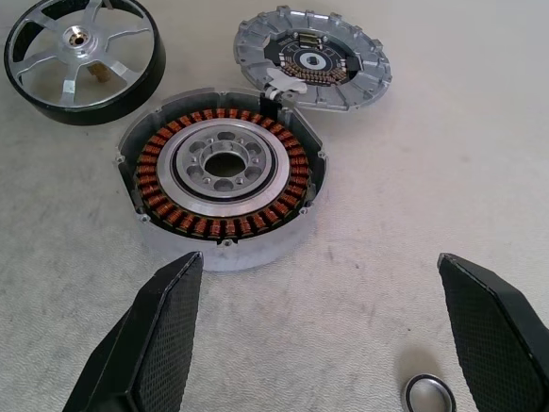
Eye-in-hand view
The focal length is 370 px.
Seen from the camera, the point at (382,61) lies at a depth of 220 mm.
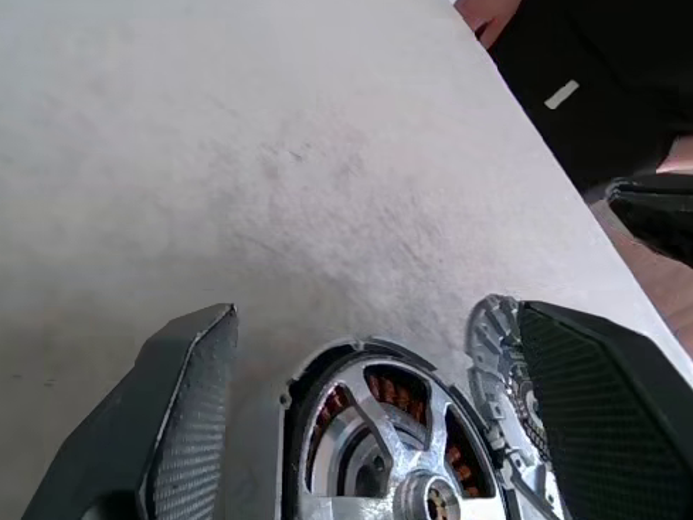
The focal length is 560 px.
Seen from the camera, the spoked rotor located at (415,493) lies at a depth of 131 mm.
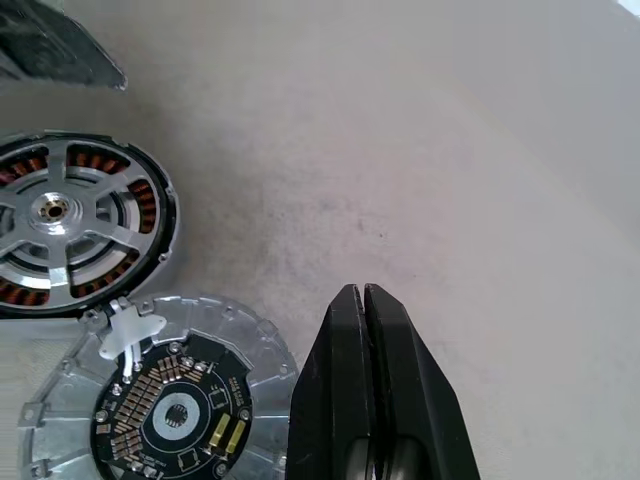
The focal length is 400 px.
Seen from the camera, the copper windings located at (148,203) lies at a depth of 165 mm.
